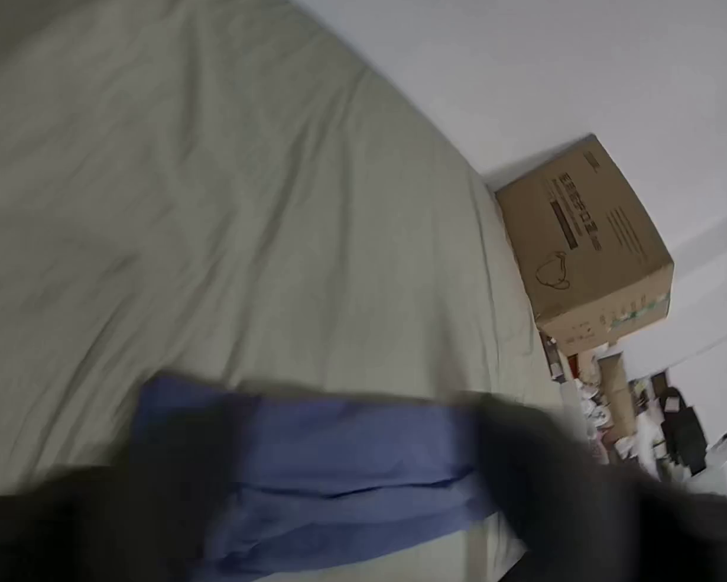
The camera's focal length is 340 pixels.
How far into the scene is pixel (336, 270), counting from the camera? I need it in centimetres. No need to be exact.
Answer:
Maybe 33 centimetres.
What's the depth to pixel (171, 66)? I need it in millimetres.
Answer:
It's about 245 millimetres away.
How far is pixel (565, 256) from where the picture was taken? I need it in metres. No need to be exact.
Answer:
Roughly 1.03 metres.
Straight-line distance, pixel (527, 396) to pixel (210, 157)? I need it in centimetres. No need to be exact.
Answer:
Just about 74 centimetres.
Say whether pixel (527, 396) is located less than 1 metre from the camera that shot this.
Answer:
yes
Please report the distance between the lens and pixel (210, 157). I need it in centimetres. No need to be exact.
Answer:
Looks like 25 centimetres.
